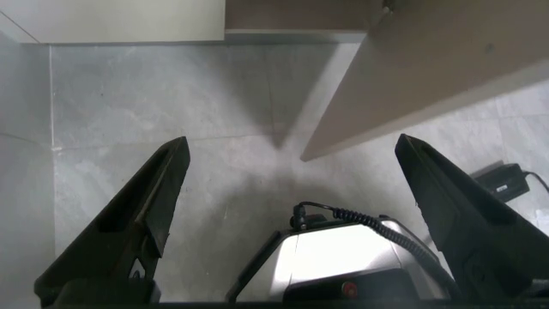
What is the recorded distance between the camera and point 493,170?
3.080 ft

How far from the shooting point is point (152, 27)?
2.014 ft

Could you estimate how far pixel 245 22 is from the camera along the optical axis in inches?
27.80

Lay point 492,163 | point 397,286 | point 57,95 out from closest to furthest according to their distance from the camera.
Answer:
point 397,286 < point 57,95 < point 492,163

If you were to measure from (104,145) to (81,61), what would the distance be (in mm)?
231

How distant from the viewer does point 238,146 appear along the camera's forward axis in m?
0.795

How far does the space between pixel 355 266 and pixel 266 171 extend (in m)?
0.441

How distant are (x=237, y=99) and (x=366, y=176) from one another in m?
0.448

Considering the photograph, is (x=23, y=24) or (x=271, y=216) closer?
(x=23, y=24)

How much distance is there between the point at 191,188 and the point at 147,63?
364mm

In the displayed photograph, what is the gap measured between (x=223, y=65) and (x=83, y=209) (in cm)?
53.1

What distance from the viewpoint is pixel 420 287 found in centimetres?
40.0

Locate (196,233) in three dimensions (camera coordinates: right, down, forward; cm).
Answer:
(-20.5, 20.6, 74.9)

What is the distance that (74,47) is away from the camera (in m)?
0.740

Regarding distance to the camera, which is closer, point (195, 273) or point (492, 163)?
point (195, 273)

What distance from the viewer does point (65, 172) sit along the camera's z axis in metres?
0.712

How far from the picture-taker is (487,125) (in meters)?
1.001

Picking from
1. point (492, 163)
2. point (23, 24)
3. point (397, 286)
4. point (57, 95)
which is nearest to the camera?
point (397, 286)

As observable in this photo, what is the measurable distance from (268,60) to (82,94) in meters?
0.512

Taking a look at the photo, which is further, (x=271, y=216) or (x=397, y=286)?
(x=271, y=216)

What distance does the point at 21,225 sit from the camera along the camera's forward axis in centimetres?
59.4

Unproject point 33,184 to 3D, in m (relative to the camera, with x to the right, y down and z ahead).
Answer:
(-0.546, 0.065, 0.634)

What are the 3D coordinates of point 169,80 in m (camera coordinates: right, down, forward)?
(-0.289, -0.208, 0.778)
